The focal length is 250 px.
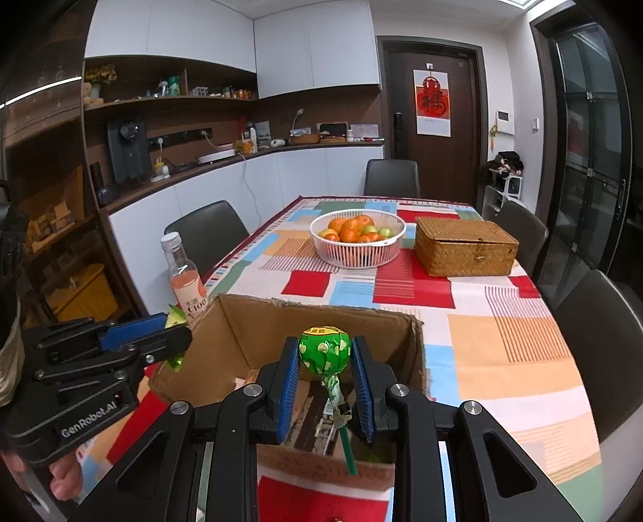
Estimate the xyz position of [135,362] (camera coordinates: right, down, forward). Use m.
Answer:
(-0.096, 0.043, 0.092)

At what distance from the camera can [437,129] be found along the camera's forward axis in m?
1.85

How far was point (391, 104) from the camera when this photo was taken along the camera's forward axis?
181.9 cm

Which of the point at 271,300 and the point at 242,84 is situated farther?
the point at 242,84

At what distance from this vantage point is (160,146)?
1157 millimetres

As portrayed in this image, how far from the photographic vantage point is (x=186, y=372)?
221 mm

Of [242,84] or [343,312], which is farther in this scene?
[242,84]

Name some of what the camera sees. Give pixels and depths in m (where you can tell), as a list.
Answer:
- green lollipop [324,352]: 0.106 m
- wrapped candy [333,519]

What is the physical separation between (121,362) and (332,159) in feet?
6.63

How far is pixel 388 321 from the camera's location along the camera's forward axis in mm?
235

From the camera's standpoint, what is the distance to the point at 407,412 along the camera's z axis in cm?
6.5

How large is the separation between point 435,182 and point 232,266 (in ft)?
7.25

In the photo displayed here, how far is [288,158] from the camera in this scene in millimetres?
1909

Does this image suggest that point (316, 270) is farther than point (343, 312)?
Yes

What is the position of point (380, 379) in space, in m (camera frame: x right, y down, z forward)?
(0.020, 0.038, 0.084)

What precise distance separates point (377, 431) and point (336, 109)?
7.686 ft

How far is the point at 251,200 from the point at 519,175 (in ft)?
7.14

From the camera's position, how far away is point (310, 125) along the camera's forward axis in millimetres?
1967
